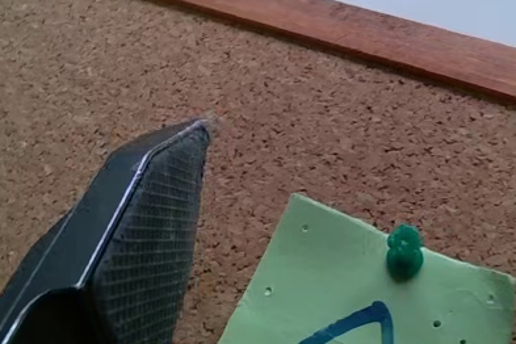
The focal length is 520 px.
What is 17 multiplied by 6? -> 102
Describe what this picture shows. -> A dark gripper finger is in front of a wood-framed cork board, where a light green piece of paper with a blue marking is held by a green pushpin.
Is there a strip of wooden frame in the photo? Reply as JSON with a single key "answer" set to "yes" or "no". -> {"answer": "yes"}
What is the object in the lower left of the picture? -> It is a dark gripper finger with a textured, grid-patterned pad.
